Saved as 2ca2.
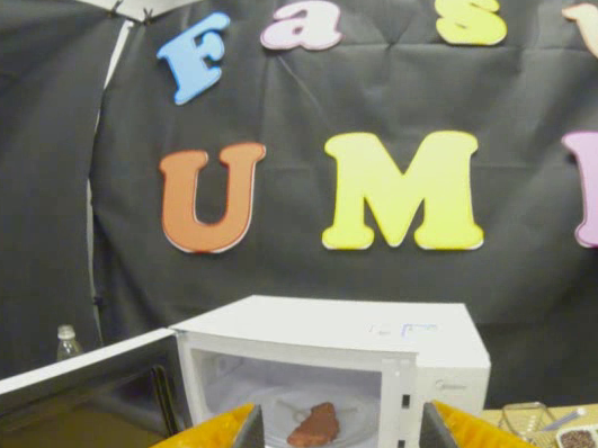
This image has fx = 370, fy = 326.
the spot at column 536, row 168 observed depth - 66.5 cm
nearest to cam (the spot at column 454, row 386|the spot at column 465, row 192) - the spot at column 454, row 386
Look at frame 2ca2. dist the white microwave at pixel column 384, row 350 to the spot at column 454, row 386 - 9.3 cm
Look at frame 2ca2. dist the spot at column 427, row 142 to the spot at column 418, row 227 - 22.3 cm
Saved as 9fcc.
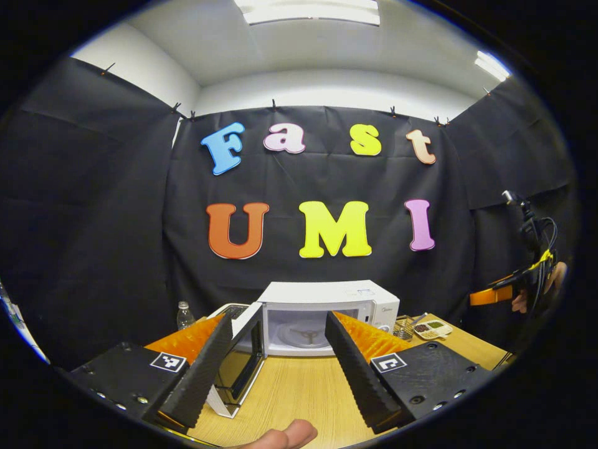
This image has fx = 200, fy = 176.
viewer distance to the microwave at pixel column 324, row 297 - 51.9 cm
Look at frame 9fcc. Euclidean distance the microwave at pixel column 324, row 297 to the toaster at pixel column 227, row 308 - 32.0 cm
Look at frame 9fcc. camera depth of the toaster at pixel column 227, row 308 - 57.2 cm
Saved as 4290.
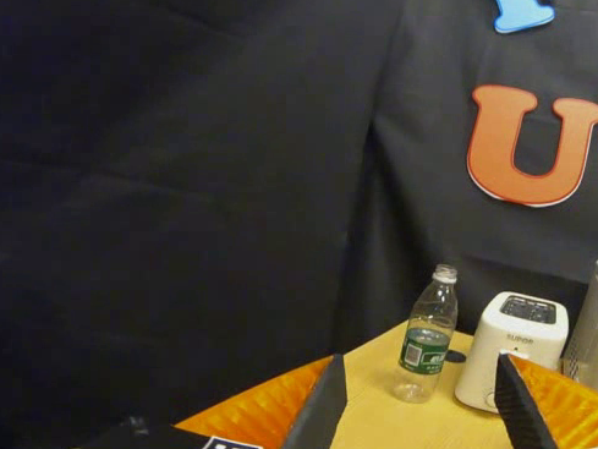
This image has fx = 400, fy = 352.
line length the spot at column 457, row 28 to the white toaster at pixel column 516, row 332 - 79.7 cm
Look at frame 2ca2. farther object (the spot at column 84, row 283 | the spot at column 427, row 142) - the spot at column 84, row 283
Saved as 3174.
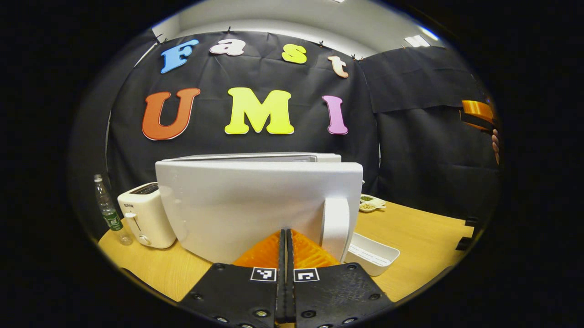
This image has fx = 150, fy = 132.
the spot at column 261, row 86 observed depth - 63.1 cm
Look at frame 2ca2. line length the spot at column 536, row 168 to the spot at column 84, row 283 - 118.8 cm
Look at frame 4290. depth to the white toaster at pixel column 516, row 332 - 38.3 cm
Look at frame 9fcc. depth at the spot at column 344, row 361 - 8.9 cm
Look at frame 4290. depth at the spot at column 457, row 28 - 77.3 cm
